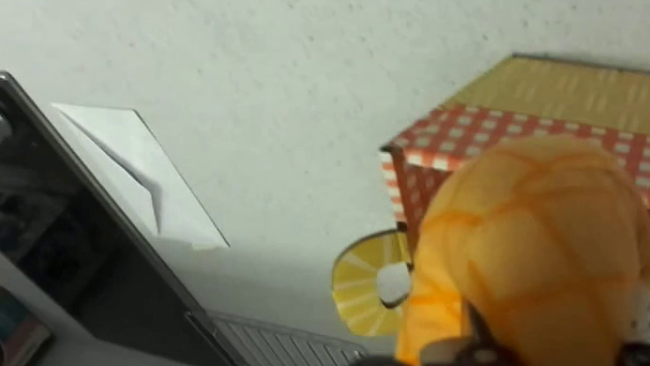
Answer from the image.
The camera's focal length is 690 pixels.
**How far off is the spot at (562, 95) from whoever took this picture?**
~296mm

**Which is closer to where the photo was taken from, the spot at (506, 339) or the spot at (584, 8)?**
the spot at (506, 339)

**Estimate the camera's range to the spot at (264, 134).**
~489mm

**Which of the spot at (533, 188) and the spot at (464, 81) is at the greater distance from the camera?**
the spot at (464, 81)

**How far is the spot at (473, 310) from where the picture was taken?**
~140mm

